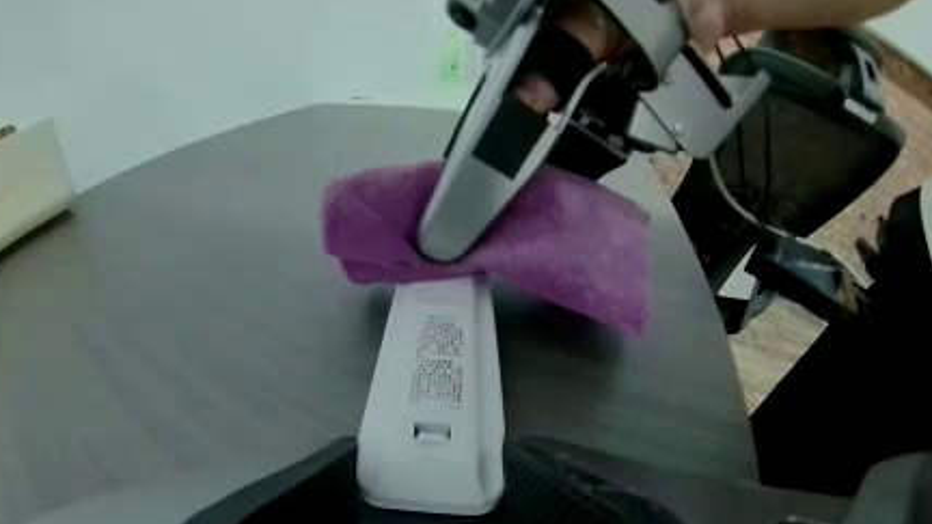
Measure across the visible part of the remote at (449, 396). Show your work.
True size: about 4.5 cm
Edge pixels: (367, 396), (501, 396)
Size in the image = 501 - 367 = 134 px
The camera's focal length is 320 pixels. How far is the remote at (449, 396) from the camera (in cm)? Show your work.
Distance from the camera = focal length * true size / size in the image = 320 * 4.5 / 134 = 10.7 cm
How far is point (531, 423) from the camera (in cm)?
12.1
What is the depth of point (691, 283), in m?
0.19
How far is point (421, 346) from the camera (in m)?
0.11
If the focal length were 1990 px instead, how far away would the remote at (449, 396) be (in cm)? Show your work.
Distance from the camera = focal length * true size / size in the image = 1990 * 4.5 / 134 = 66.8 cm
